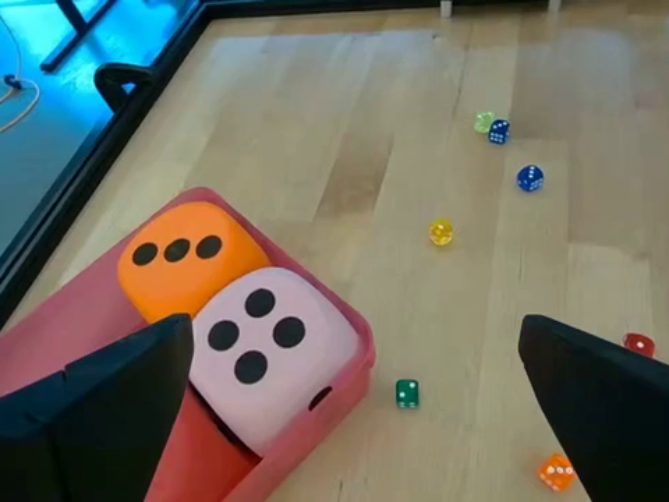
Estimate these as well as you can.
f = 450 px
[request] Of the two ends of the x-interval covering the small orange die located at (555,472) and the pink die located at (276,340), which, right or left, is set by the small orange die located at (555,472)?
[reply] right
[request] If the robot grabbed the small orange die located at (555,472) when it meant to grab the pink die located at (276,340), did it err to the right or left?
[reply] right
[request] When handing tools across in bottom-to-top image order, which of the pink die located at (276,340) or the small orange die located at (555,472) passes over first?
[reply] the small orange die
[request] If the screen darkens row by row starting at the top, which of the pink die located at (276,340) or the small orange die located at (555,472) goes dark first?
[reply] the pink die
